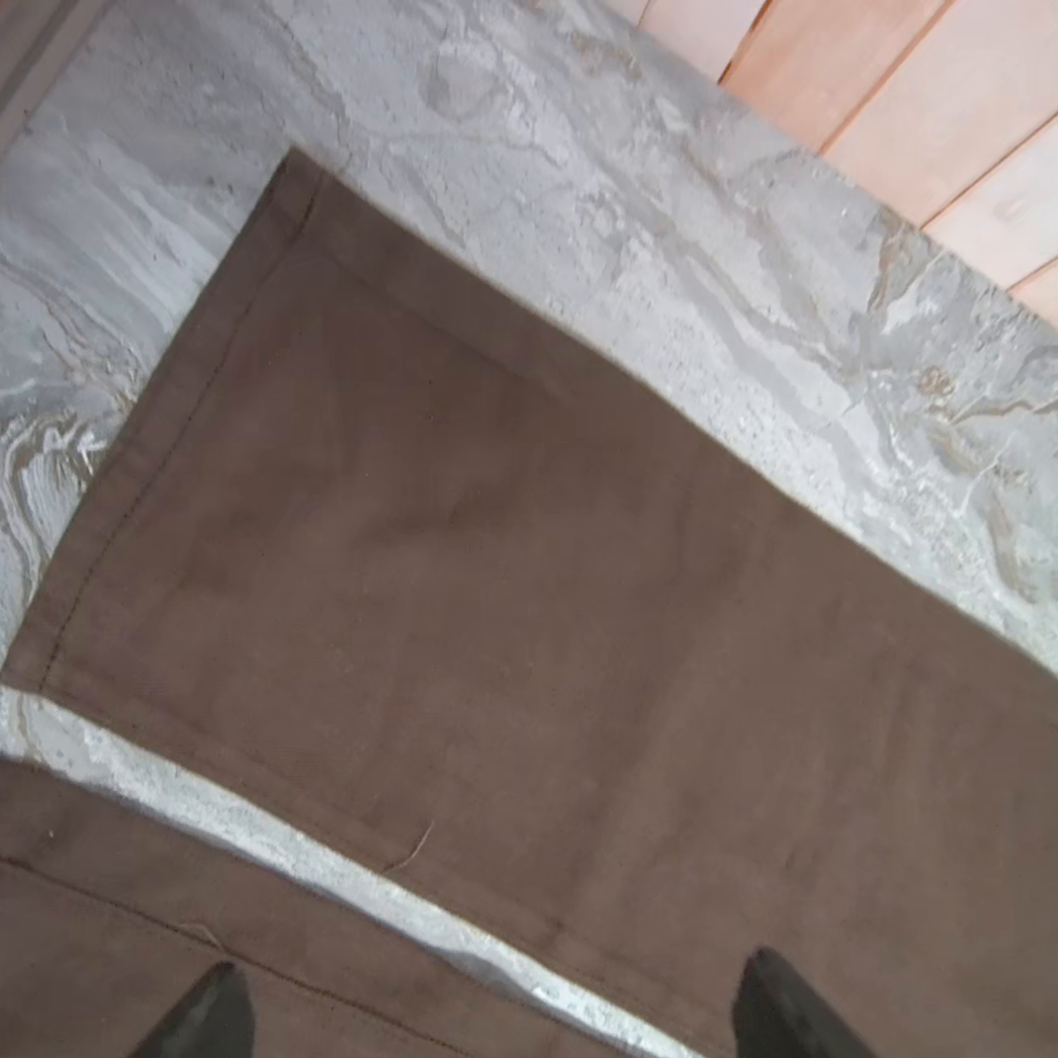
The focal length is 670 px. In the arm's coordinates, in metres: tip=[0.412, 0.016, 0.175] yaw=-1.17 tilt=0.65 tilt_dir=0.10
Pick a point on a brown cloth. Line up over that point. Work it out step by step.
Brown cloth: at (423, 586)
Where the gripper would land: (388, 826)
Error right in the picture ~ 0.012 m
Error up in the picture ~ 0.087 m
Picture right, in the arm's axes = (cos(yaw), sin(yaw)) = (cos(-1.17), sin(-1.17)) = (0.390, -0.921)
Picture up, in the arm's axes = (-sin(yaw), cos(yaw)) = (0.921, 0.390)
Move = error right * picture right + error up * picture up = 0.012 * (0.390, -0.921) + 0.087 * (0.921, 0.390) = (0.085, 0.023) m
Goal = tip + move = (0.412, 0.016) + (0.085, 0.023) = (0.497, 0.039) m
Distance to move = sqrt(0.085**2 + 0.023**2) = 0.088 m
Lined up already (within 0.02 m)? 0.088 >= 0.02, so no
